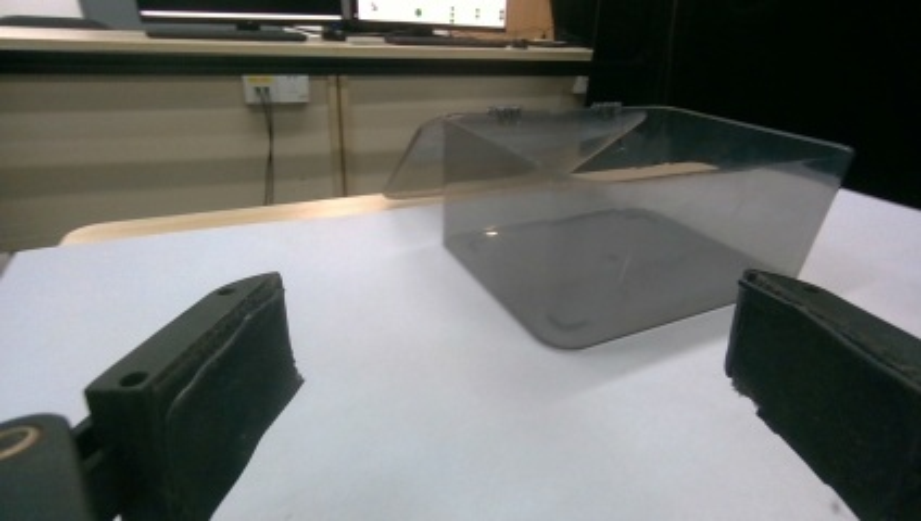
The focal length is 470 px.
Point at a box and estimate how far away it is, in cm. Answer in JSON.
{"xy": [641, 229], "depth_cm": 23.8}
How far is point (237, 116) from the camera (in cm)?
129.0
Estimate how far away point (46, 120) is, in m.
1.11
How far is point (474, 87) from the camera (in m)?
1.60
